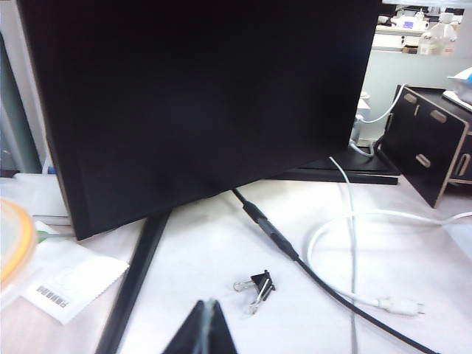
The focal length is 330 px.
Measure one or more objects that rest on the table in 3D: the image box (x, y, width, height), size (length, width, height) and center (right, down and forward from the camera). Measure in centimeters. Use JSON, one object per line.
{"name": "black binder clip", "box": [233, 270, 43, 44], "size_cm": [3.2, 2.8, 2.1], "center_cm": [1.3, 9.7, 30.1]}

